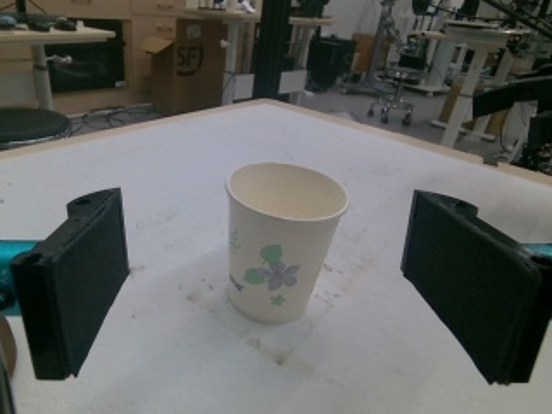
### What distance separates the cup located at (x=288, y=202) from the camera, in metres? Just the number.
0.238

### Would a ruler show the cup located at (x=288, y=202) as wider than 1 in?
Yep

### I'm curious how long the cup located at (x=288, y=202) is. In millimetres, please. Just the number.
96

